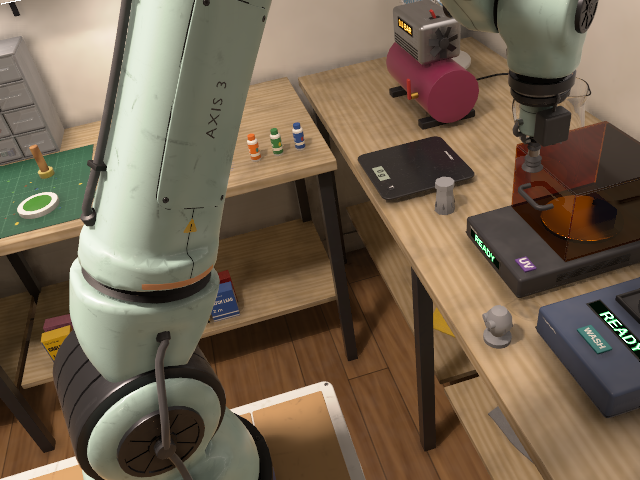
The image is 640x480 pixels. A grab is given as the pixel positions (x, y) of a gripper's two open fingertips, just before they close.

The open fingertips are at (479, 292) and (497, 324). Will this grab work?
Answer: No

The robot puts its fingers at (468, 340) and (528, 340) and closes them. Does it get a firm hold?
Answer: No

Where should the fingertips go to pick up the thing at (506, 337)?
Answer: [[482, 330], [517, 324]]

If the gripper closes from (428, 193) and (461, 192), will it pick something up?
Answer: Yes

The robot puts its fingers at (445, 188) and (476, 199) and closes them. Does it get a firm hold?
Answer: No

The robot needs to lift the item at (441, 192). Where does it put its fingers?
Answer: [[430, 194], [458, 194]]

